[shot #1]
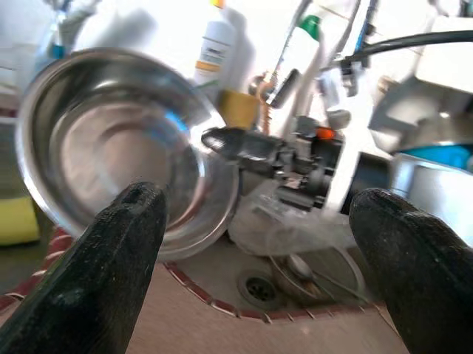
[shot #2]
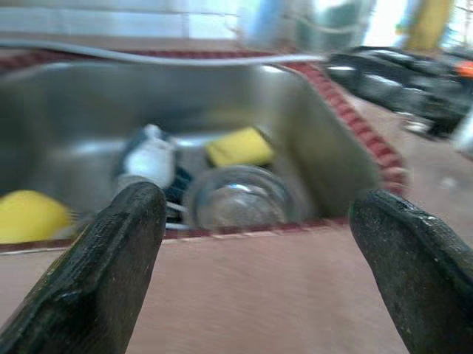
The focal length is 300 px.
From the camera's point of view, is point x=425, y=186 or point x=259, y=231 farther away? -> Point x=425, y=186
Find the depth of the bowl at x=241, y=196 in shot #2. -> 44.0 centimetres
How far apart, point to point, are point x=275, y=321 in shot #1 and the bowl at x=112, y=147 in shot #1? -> 17.3 centimetres
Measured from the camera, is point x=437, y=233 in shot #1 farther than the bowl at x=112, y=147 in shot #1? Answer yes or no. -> No
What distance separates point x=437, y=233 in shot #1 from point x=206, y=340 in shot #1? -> 16.5 centimetres
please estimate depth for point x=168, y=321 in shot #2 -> 14.2 centimetres
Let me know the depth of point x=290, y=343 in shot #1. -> 20.7 centimetres
